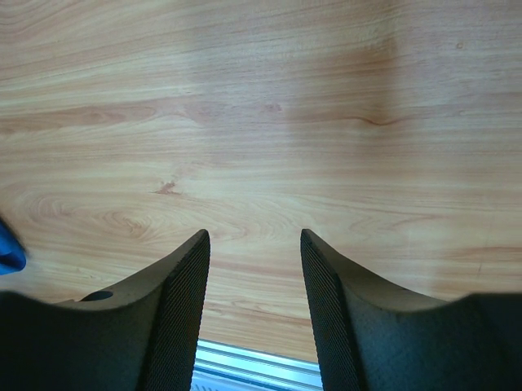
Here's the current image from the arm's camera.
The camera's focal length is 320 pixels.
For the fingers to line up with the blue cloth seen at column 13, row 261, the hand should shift 29.7 centimeters to the left.
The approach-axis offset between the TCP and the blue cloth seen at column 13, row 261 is 10.3 centimeters.
